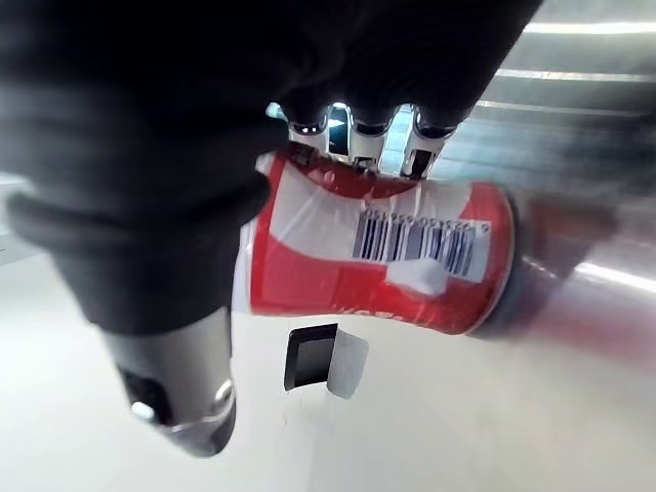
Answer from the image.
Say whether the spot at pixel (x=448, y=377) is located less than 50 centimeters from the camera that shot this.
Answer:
yes
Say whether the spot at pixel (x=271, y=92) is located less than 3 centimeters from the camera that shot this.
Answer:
no
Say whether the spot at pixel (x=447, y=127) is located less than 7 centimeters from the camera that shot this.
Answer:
no
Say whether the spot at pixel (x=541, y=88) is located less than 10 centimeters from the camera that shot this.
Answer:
no
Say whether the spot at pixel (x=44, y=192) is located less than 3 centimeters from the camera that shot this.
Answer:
no
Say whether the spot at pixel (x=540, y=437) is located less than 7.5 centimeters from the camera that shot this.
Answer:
no
